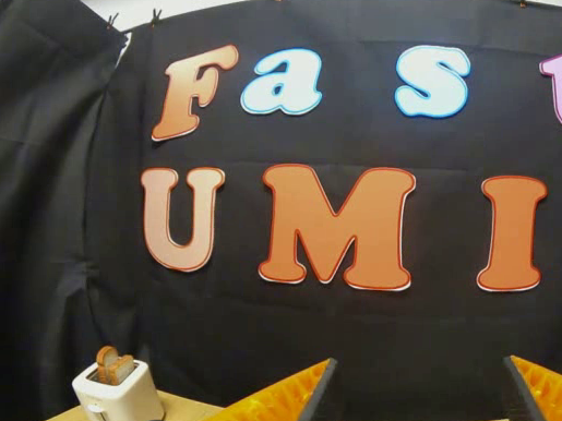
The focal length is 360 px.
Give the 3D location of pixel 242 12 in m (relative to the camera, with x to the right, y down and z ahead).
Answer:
(-0.218, -0.801, 1.125)

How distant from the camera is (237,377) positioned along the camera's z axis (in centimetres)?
95.7

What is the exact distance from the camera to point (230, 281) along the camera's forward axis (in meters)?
0.966

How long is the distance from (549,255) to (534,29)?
78.6 cm

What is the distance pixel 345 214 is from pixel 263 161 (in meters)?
0.279

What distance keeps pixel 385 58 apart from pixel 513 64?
1.189 feet

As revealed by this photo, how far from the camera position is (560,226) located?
0.673m

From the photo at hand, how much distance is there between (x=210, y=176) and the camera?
1016 mm

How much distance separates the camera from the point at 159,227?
107.6cm

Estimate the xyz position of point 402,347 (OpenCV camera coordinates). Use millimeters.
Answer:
(274, 392, 788)

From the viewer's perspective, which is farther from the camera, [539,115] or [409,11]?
[409,11]

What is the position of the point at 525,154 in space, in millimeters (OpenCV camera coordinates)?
(587, -169, 719)

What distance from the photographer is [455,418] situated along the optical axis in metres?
0.724

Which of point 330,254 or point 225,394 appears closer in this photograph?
point 330,254

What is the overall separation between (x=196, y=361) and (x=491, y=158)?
1082 mm

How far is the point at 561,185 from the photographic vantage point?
0.678 m

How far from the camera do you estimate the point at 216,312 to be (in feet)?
3.228

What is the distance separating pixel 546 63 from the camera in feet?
2.337

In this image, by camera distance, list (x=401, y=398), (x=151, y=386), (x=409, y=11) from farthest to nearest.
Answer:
1. (x=409, y=11)
2. (x=401, y=398)
3. (x=151, y=386)

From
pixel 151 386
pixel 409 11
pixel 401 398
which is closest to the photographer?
pixel 151 386

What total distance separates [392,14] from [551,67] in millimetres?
518

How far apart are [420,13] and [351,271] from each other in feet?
2.928

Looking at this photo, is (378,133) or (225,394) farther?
(225,394)
